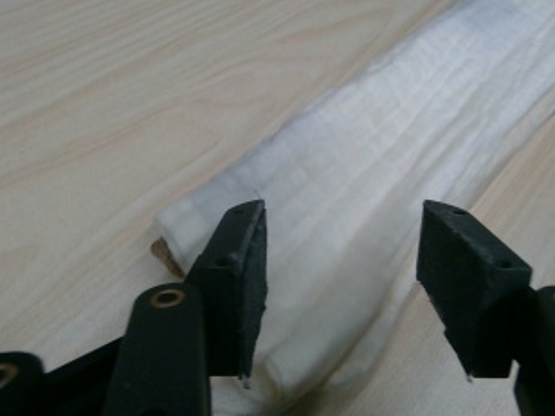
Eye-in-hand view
[request] Say the depth of the cloth near (397, 171).
A. 15 centimetres
B. 9 centimetres
C. 6 centimetres
D. 3 centimetres
[reply] A
[request] Say the depth of the spot at (166, 101).
A. 81 centimetres
B. 37 centimetres
C. 17 centimetres
[reply] C
[request] Could you estimate how much farther the spot at (388, 51) is from the camera than the spot at (182, 208)?
A. 21 centimetres
B. 3 centimetres
C. 5 centimetres
D. 11 centimetres
[reply] C
